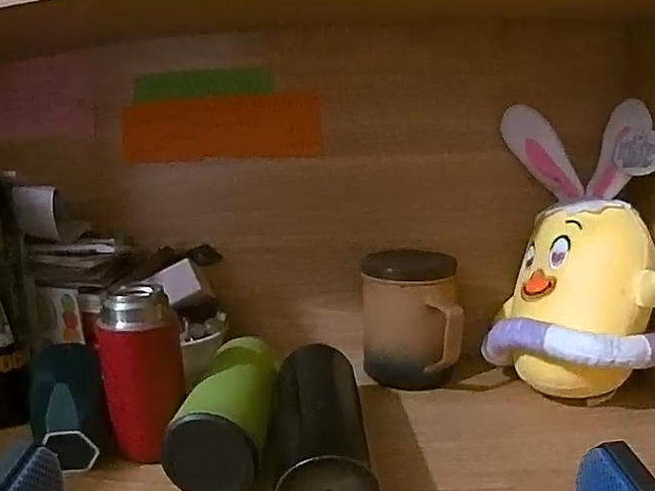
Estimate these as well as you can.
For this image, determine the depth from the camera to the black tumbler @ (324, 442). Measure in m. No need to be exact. about 0.35 metres
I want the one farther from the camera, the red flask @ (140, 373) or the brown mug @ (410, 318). the brown mug
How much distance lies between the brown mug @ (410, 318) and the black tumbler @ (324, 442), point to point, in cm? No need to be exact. about 21 centimetres
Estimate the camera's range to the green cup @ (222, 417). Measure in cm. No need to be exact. about 38 centimetres
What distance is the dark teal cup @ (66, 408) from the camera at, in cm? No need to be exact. about 41 centimetres
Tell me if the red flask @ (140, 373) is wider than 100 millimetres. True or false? false
